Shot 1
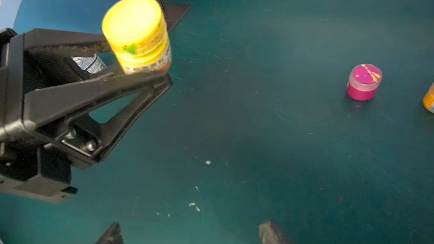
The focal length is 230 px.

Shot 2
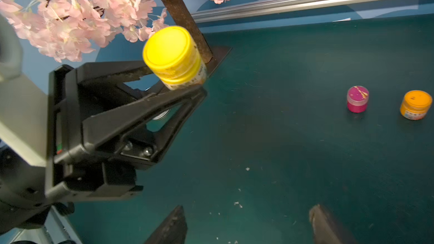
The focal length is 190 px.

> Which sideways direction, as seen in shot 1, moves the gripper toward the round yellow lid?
left
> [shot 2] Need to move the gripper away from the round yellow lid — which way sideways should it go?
left
